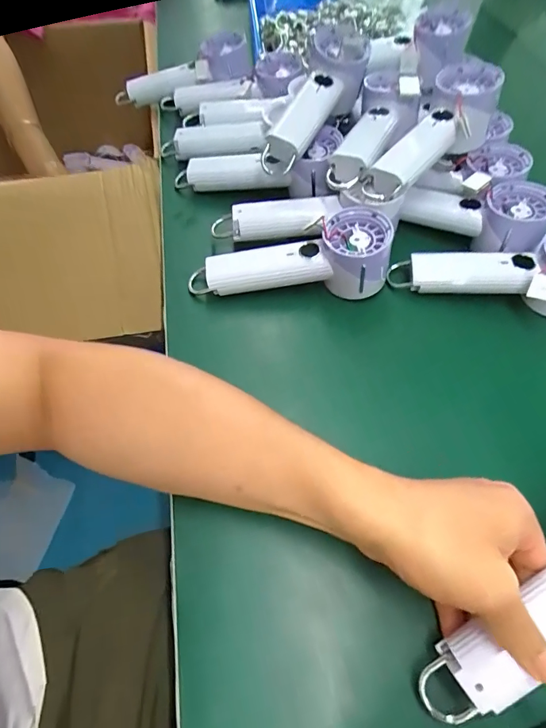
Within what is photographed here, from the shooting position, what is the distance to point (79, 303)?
0.68 meters

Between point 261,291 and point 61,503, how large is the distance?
95.4 centimetres

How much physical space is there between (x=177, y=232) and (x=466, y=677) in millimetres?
464

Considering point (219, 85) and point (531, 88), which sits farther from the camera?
point (531, 88)

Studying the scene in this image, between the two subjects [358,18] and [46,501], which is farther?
[46,501]

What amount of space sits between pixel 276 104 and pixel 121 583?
54.3cm

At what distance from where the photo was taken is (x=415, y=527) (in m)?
0.21

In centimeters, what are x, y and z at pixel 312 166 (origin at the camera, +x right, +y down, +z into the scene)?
(4.1, -20.3, 41.5)

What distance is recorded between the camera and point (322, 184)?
431mm

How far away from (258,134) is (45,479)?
97.5cm

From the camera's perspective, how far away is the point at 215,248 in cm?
43.1

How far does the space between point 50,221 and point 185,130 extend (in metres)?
0.22

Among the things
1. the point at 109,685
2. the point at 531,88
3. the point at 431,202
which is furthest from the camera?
the point at 531,88

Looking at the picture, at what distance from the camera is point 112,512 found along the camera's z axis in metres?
1.07

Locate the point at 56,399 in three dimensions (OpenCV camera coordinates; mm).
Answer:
(-156, 25, 289)

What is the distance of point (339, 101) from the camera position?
0.44 metres

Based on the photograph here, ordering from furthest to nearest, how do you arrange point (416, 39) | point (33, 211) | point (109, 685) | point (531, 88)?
point (531, 88) → point (33, 211) → point (416, 39) → point (109, 685)

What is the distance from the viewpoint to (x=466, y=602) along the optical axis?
202mm

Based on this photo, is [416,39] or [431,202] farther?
[416,39]

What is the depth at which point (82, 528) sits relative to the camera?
105.7cm

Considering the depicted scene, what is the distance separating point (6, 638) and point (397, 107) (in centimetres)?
63.6

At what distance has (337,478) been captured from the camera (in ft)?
0.73

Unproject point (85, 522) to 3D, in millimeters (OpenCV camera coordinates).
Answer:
(-494, 418, 1059)
